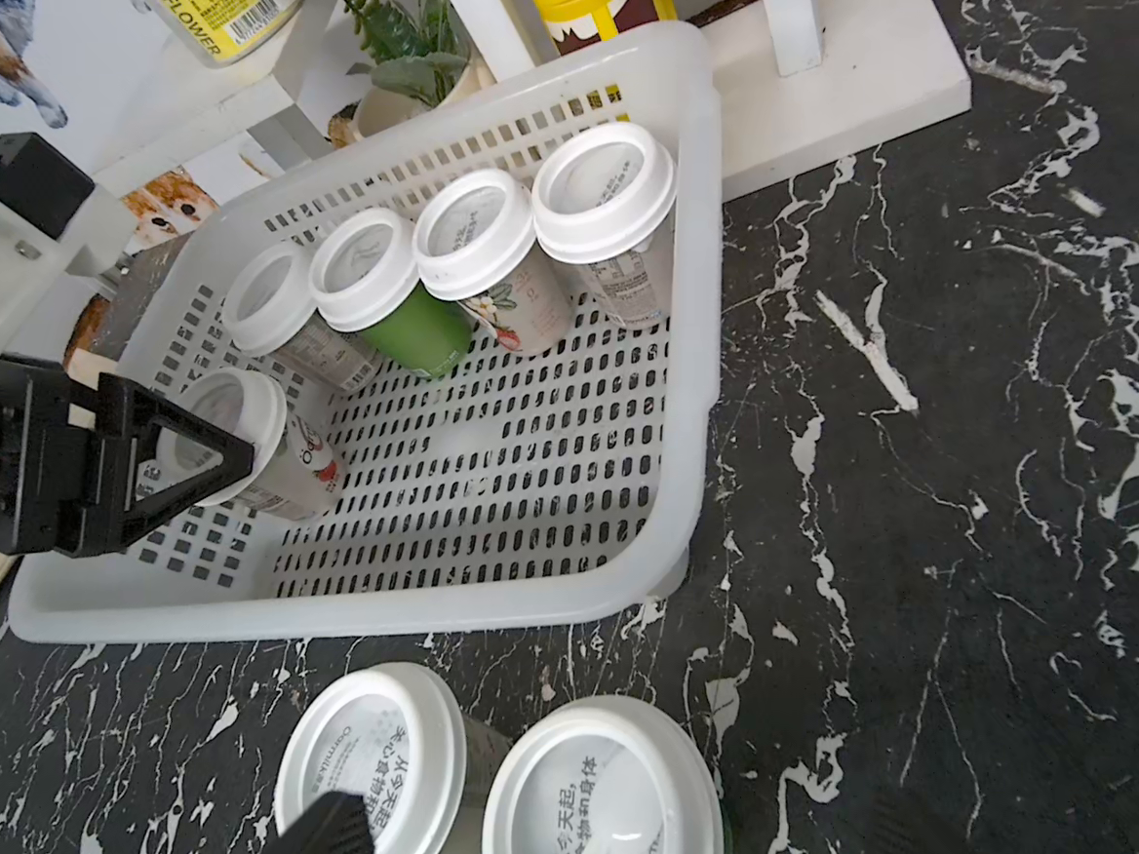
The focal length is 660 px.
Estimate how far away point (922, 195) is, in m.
0.332
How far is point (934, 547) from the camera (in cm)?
25.4
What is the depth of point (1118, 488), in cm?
23.8
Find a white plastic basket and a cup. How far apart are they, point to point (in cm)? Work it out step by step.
White plastic basket: at (526, 471), depth ≈ 35.2 cm
Cup: at (487, 267), depth ≈ 32.2 cm
Difference in the image plane ≈ 9.5 cm
Depth difference = 35.2 - 32.2 = 3.0 cm
Total distance = √(difference in the image plane² + depth difference²) = √(9.5² + 3.0²) = 10.0 cm
